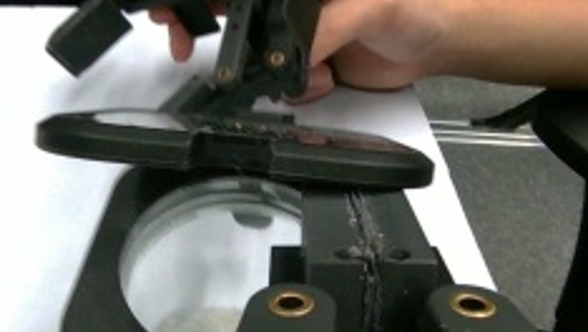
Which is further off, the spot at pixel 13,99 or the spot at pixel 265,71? spot at pixel 13,99
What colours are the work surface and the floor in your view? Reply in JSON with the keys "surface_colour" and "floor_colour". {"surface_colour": "white", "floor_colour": "grey"}
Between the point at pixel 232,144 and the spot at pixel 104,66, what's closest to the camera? point at pixel 232,144
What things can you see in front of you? I can see a person's hand and forearm, black mechanical parts with brass-coloured fittings, a black-framed round clear piece, a flat black piece with rounded ends, a white surface and a grey floor.
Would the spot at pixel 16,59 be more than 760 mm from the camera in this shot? no
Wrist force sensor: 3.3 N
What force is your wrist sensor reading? My wrist force sensor reads 3.3 N.
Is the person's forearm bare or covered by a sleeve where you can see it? The visible part of the forearm is bare.
